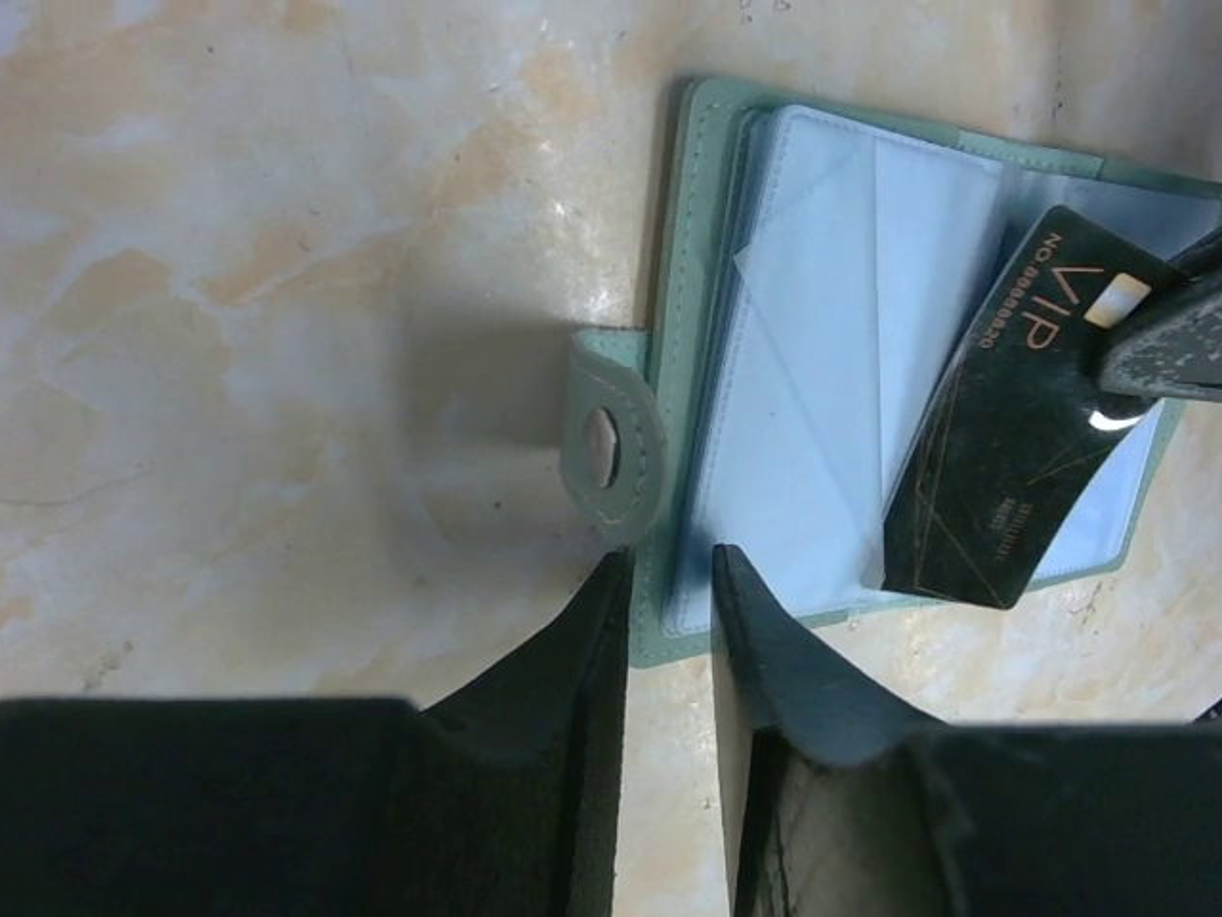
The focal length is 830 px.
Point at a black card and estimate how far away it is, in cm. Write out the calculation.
Position in the image: (1022, 430)
Edge pixels: (934, 595), (1128, 242)
Size in the image = sqrt((1128 - 934)^2 + (595 - 242)^2) = 403 px
Actual size ≈ 8.2 cm
Distance from the camera = focal length * actual size / size in the image = 830 * 8.2 / 403 = 16.9 cm
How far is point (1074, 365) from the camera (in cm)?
17.2
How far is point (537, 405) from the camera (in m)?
0.14
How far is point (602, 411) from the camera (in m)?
0.13
